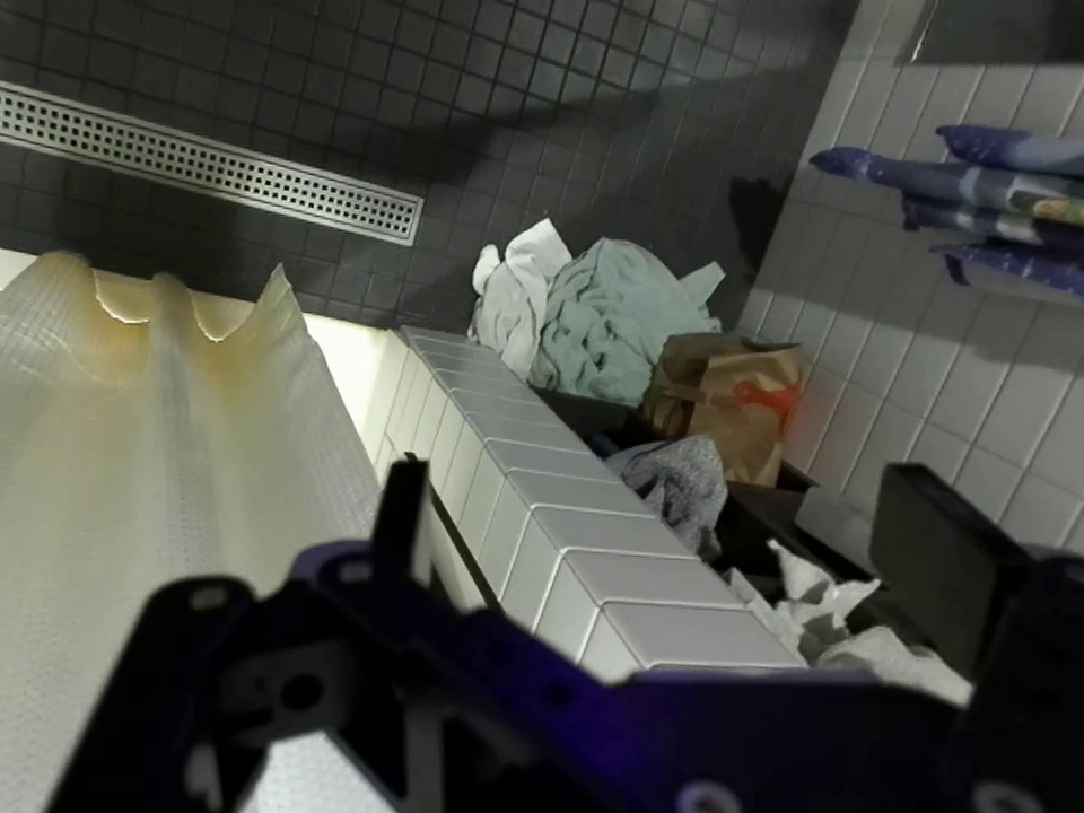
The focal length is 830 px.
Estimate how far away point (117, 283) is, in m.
1.117
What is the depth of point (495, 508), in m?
0.843
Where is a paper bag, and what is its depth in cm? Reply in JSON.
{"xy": [724, 391], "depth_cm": 121.6}
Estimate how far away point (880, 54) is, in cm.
131.3
